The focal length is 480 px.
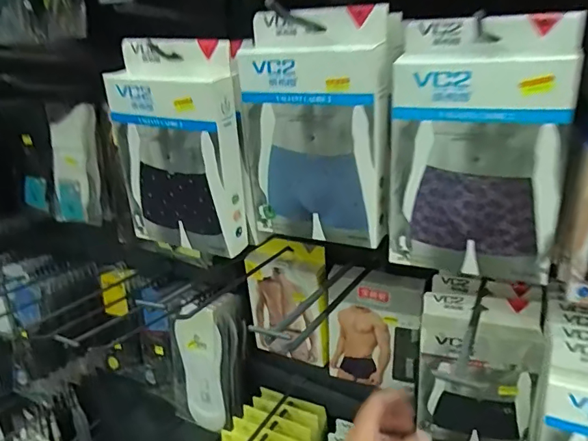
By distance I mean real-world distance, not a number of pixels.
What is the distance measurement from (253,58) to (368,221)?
17.8cm

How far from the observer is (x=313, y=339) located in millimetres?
788

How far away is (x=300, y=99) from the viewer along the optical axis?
41.5 centimetres

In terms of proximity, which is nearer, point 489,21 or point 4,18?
point 489,21

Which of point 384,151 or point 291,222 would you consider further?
point 291,222

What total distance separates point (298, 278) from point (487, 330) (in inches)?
11.62

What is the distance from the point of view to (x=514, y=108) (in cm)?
35.2

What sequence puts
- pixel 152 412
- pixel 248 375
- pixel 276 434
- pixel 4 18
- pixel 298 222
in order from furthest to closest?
pixel 152 412 > pixel 248 375 > pixel 276 434 > pixel 4 18 > pixel 298 222

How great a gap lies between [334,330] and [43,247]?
652mm

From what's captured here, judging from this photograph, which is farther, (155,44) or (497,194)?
(155,44)

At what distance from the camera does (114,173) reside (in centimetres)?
78.9

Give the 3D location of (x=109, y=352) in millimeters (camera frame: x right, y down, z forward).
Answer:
(-404, 290, 1047)

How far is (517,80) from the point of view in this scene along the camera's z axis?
34.1 centimetres

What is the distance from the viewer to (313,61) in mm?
395

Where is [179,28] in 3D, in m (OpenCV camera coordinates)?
(-0.100, -0.167, 0.417)

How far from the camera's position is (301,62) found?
40.0 cm

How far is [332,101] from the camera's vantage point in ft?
1.323

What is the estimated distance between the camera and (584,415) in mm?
418

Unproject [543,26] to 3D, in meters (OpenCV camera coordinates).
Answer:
(0.185, -0.144, 0.355)

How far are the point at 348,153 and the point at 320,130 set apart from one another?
1.26 inches

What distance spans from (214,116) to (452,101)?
203 mm

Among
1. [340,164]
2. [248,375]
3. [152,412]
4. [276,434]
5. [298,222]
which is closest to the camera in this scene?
[340,164]

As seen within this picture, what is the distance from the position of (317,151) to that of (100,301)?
506 mm
